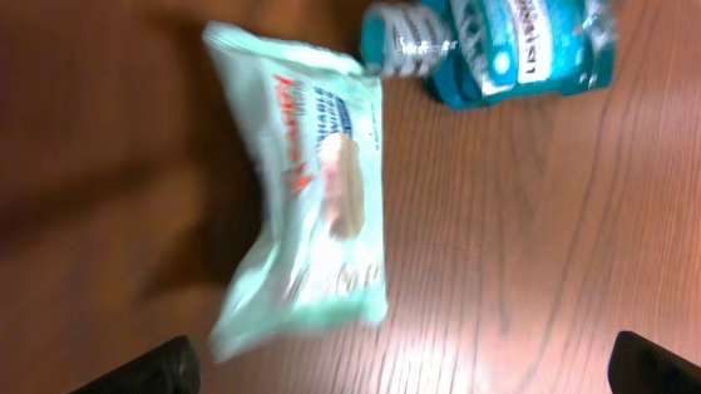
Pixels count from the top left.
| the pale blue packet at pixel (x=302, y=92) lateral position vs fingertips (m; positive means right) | -0.035 |
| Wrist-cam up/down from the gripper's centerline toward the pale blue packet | up |
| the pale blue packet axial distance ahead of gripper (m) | 0.084 |
